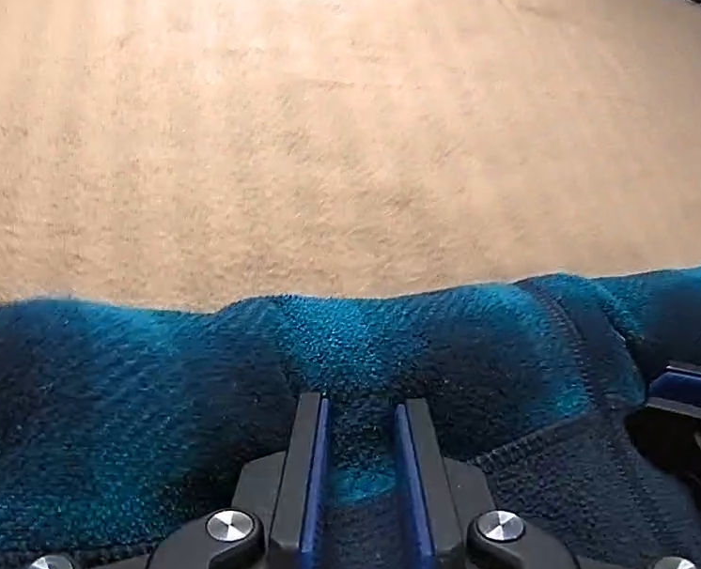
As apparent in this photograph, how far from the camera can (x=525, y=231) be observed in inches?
8.91

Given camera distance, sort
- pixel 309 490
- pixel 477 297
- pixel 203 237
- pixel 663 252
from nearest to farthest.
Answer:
pixel 309 490, pixel 477 297, pixel 203 237, pixel 663 252

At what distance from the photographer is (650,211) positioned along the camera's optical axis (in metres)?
0.27

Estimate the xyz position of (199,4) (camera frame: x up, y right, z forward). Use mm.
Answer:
(127, -68, 236)

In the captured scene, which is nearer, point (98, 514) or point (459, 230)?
point (98, 514)

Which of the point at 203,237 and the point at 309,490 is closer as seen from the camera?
the point at 309,490

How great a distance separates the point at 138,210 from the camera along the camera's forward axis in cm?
17.8

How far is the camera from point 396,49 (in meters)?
0.26

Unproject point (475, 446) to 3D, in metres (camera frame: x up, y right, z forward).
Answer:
(-0.037, 0.029, 0.128)

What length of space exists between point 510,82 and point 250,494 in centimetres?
25.3

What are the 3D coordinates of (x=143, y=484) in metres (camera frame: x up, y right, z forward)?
(-0.039, -0.040, 0.102)

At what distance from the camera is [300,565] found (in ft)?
0.24

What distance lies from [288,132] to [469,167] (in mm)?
77

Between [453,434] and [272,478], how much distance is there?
0.05m

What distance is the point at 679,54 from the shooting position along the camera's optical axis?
0.40 metres

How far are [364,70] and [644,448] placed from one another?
7.49 inches

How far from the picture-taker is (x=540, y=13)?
1.085ft

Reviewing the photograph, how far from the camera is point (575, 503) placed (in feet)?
0.41

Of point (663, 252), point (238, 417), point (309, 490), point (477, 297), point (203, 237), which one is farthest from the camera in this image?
point (663, 252)

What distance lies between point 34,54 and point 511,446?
218 millimetres

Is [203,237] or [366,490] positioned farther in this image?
[203,237]

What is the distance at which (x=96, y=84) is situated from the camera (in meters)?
0.20
